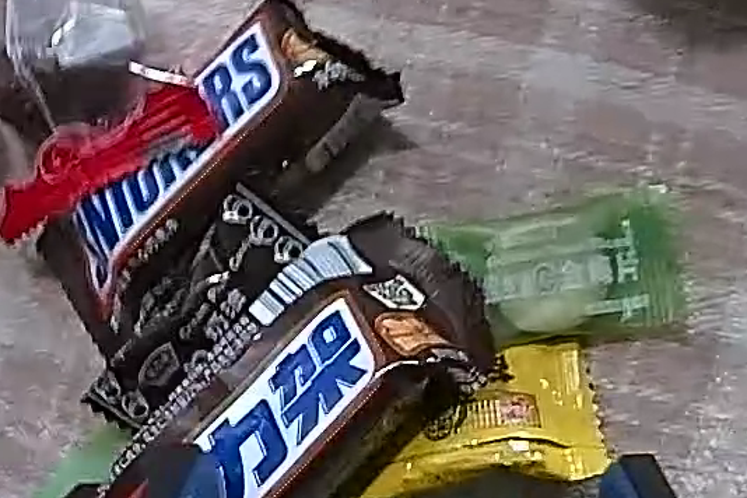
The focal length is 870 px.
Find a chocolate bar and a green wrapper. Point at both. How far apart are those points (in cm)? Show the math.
Chocolate bar: at (290, 94), depth ≈ 14.9 cm
Green wrapper: at (592, 265), depth ≈ 14.9 cm
Difference in the image plane ≈ 6.1 cm
Depth difference = 14.9 - 14.9 = 0.0 cm
Straight-line distance = sqrt(difference in the image plane^2 + depth difference^2) = sqrt(6.1^2 + 0.0^2) = 6.1 cm
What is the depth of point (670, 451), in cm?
14.2
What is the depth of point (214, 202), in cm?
15.0
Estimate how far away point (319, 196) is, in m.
0.165
